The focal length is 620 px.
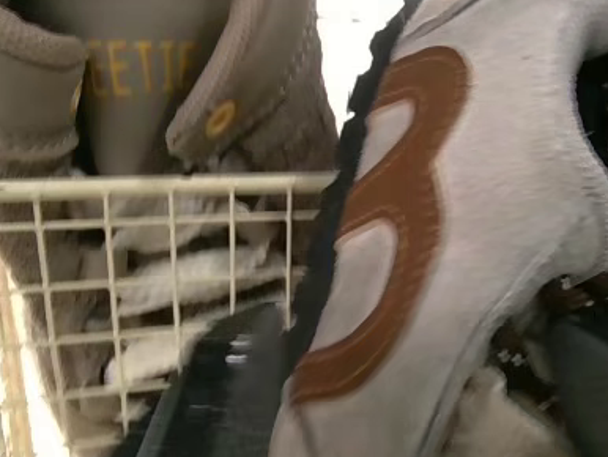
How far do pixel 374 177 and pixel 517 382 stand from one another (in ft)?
0.150

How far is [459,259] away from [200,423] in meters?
0.046

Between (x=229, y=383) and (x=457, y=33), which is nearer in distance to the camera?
(x=229, y=383)

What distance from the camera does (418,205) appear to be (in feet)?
0.333

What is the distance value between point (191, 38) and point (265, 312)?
0.073 metres

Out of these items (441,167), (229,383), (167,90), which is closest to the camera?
(229,383)

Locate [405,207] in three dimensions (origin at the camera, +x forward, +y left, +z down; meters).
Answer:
(0.104, -0.017, -0.004)

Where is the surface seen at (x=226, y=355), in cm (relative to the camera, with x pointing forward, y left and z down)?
(7.8, 1.0, 1.6)

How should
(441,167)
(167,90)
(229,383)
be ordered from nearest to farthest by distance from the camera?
(229,383) → (441,167) → (167,90)

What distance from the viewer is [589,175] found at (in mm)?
81

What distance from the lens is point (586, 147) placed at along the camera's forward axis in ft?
0.270

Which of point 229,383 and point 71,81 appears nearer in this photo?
point 229,383

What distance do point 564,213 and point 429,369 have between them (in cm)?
3.0

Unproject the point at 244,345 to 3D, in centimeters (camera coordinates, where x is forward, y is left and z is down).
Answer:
(7.9, 0.7, 1.5)

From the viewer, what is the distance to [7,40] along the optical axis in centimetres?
12.2

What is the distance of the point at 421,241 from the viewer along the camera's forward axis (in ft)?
0.323

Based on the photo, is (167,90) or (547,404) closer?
(547,404)

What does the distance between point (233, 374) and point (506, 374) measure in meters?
0.043

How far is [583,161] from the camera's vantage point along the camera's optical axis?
8.2cm

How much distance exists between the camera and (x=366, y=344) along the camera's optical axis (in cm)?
10.2

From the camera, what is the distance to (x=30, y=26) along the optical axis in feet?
0.412

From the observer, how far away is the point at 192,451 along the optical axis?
6.4cm
